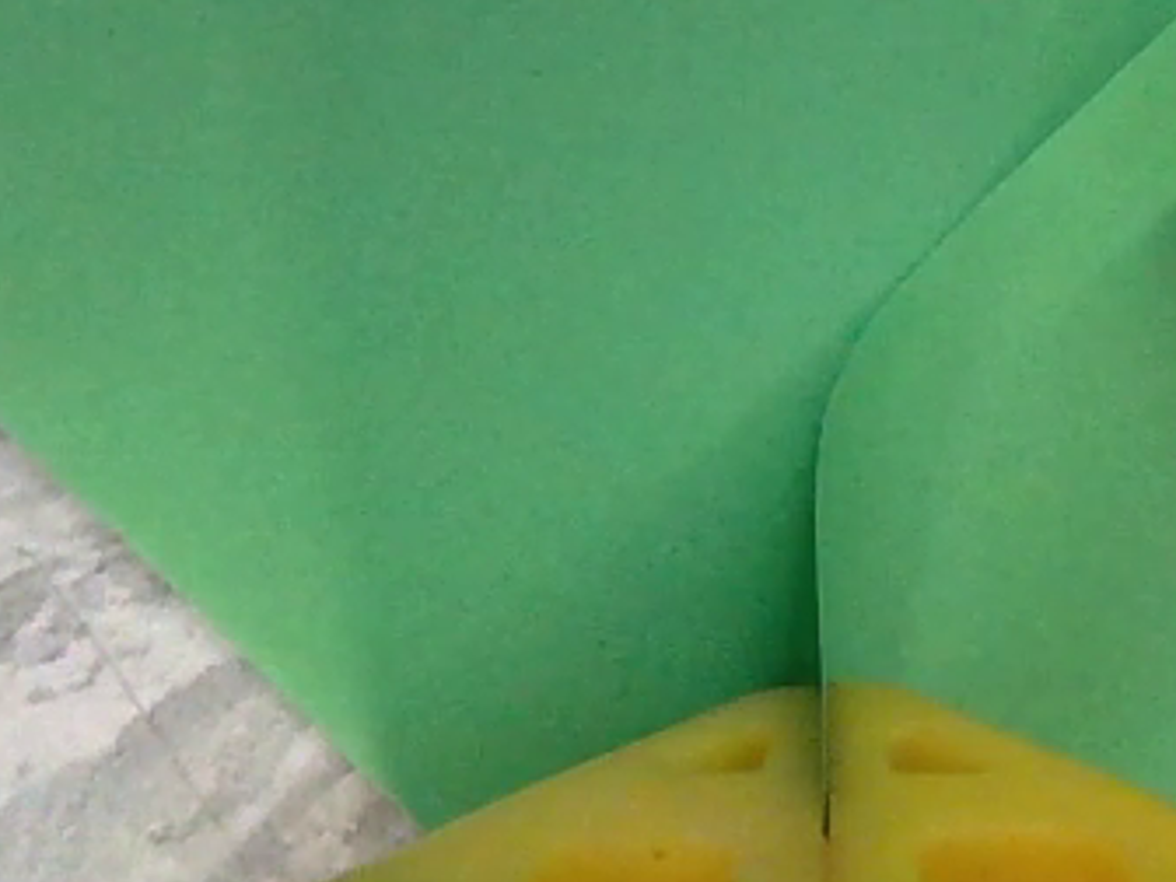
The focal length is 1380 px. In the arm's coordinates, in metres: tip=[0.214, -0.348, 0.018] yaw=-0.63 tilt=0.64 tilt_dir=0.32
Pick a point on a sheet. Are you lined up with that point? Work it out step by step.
Sheet: at (432, 40)
Where the gripper would land if lowered straight down: (807, 760)
Offset right in the picture ≈ -0.026 m
Offset up in the picture ≈ 0.048 m
Picture right, in the arm's axes = (cos(yaw), sin(yaw)) = (cos(-0.63), sin(-0.63)) = (0.808, -0.589)
Picture up, in the arm's axes = (-sin(yaw), cos(yaw)) = (0.589, 0.808)
Move = offset right × picture right + offset up × picture up = -0.026 × (0.808, -0.589) + 0.048 × (0.589, 0.808) = (0.007, 0.054) m
Target = tip + move = (0.214, -0.348) + (0.007, 0.054) = (0.221, -0.294) m
Distance to move = √(0.007² + 0.054²) = 0.054 m
Lined up (within 0.02 m)? 0.054 ≥ 0.02, so no
